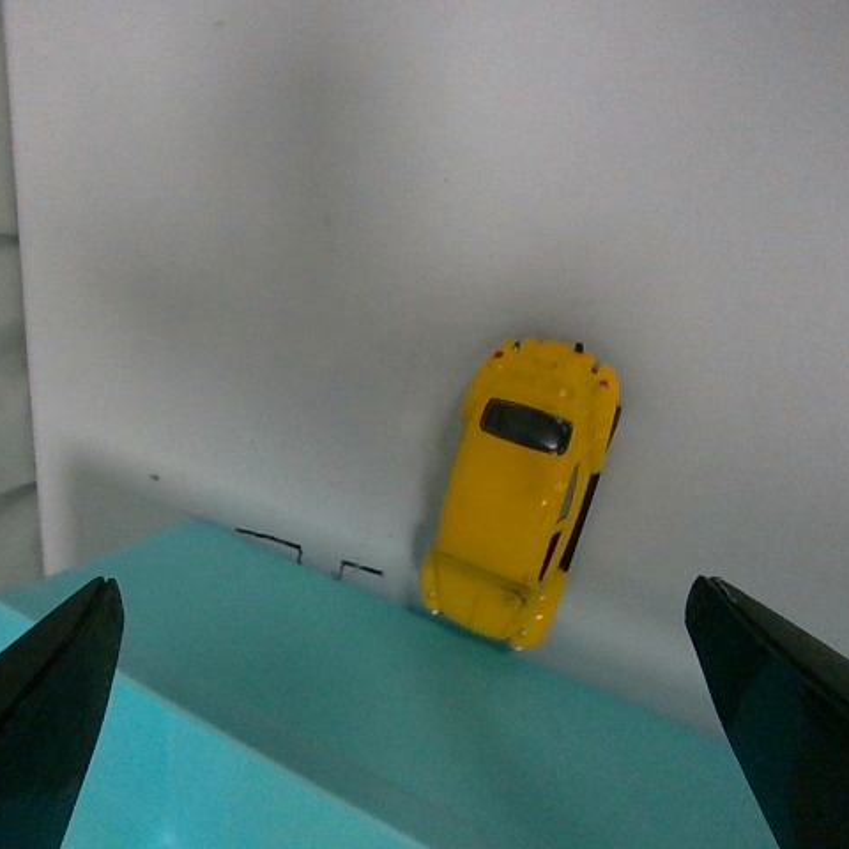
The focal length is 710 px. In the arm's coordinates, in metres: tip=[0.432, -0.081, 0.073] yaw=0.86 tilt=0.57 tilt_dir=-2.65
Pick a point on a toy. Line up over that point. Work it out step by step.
Toy: at (540, 407)
Going straight down, the gripper lands at: (584, 392)
Gap right in the image ≈ -0.011 m
Gap up in the image ≈ -0.004 m
Image right, in the arm's axes = (cos(yaw), sin(yaw)) = (cos(0.86), sin(0.86)) = (0.652, 0.758)
Image up, in the arm's axes = (-sin(yaw), cos(yaw)) = (-0.758, 0.652)
Move = gap right × image right + gap up × image up = -0.011 × (0.652, 0.758) + (-0.004) × (-0.758, 0.652) = (-0.004, -0.011) m
New position = tip + move = (0.432, -0.081) + (-0.004, -0.011) = (0.428, -0.092) m
Length of the move = √((-0.004)² + (-0.011)²) = 0.012 m
Lined up to begin with (within 0.02 m)? 0.012 < 0.02, so yes
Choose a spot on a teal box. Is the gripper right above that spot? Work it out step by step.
Teal box: at (289, 711)
Going straight down, the gripper lands at: (584, 392)
Gap right in the image ≈ -0.059 m
Gap up in the image ≈ -0.094 m
Image right, in the arm's axes = (cos(yaw), sin(yaw)) = (cos(0.86), sin(0.86)) = (0.652, 0.758)
Image up, in the arm's axes = (-sin(yaw), cos(yaw)) = (-0.758, 0.652)
Move = gap right × image right + gap up × image up = -0.059 × (0.652, 0.758) + (-0.094) × (-0.758, 0.652) = (0.033, -0.106) m
New position = tip + move = (0.432, -0.081) + (0.033, -0.106) = (0.465, -0.187) m
Length of the move = √(0.033² + (-0.106)²) = 0.111 m
Lined up (within 0.02 m)? 0.111 ≥ 0.02, so no
